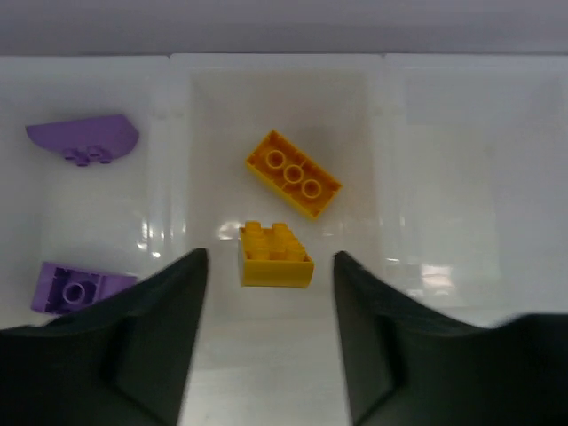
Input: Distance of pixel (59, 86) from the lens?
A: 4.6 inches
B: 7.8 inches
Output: B
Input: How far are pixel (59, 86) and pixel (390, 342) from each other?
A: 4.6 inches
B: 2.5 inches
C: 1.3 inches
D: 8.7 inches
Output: D
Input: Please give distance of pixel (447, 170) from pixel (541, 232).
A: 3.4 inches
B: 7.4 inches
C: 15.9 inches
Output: A
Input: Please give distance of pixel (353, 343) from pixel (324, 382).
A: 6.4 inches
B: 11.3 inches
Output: A
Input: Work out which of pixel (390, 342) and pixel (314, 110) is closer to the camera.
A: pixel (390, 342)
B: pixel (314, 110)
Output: A
